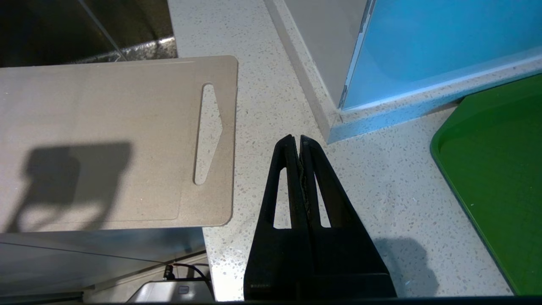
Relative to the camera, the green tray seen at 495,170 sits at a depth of 12.7 inches.
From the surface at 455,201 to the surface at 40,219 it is 19.7 inches.
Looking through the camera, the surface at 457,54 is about 10.7 inches away.
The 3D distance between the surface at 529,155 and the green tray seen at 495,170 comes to 1.9 inches.
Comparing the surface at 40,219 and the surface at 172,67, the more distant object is the surface at 172,67.
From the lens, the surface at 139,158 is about 14.3 inches away.
